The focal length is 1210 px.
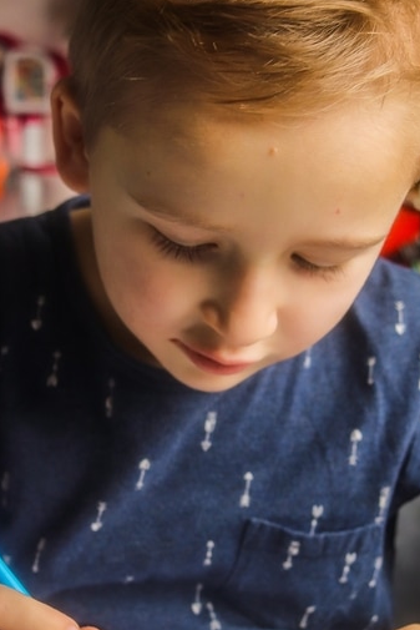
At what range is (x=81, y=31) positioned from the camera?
711 mm

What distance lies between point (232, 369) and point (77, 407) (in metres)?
0.23

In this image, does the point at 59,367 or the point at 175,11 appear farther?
the point at 59,367

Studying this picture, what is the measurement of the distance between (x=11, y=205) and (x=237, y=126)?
7.22 feet

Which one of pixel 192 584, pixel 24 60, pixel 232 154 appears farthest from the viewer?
pixel 24 60

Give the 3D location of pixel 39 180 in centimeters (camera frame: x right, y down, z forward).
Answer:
(-38, -30, 267)

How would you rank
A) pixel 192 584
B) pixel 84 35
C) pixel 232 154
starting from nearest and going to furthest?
pixel 232 154 → pixel 84 35 → pixel 192 584

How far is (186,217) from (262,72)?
0.08m

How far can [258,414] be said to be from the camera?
848 mm

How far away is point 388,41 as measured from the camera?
61 centimetres

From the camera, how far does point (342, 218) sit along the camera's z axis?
58 centimetres

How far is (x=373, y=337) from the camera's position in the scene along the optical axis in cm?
86

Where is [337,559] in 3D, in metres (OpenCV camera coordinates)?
(0.09, 0.18, 0.87)

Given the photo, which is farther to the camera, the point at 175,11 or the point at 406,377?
the point at 406,377

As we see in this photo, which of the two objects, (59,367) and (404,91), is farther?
(59,367)

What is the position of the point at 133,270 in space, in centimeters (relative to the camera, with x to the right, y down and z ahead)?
(-4, -2, 62)

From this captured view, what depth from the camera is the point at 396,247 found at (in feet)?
7.67

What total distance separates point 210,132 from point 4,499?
384mm

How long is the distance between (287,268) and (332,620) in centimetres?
38

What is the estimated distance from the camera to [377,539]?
88 centimetres

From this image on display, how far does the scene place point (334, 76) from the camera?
58 cm

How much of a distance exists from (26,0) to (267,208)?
2277 mm

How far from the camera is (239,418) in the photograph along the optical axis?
85cm
